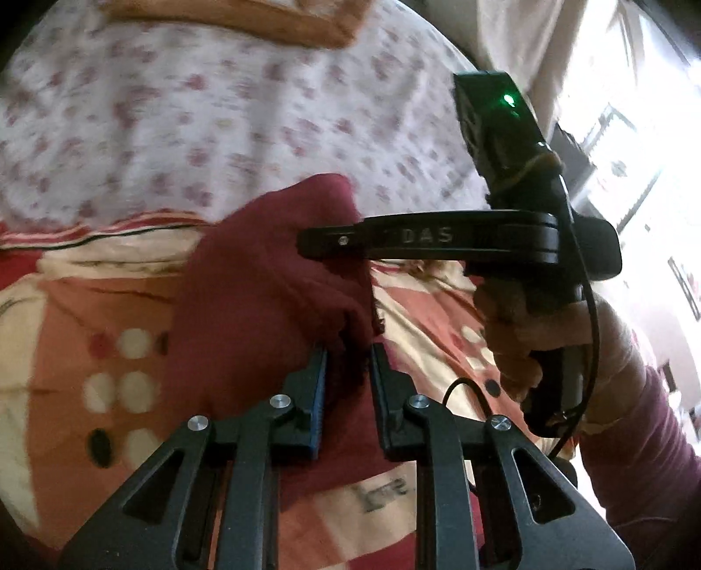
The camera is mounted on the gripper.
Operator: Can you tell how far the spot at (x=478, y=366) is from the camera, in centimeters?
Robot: Around 38.0 cm
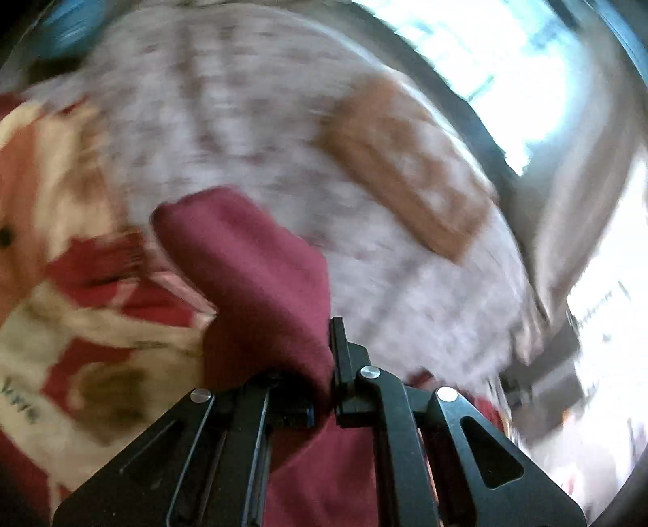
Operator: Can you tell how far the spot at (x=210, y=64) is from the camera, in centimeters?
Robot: Around 28.2 cm
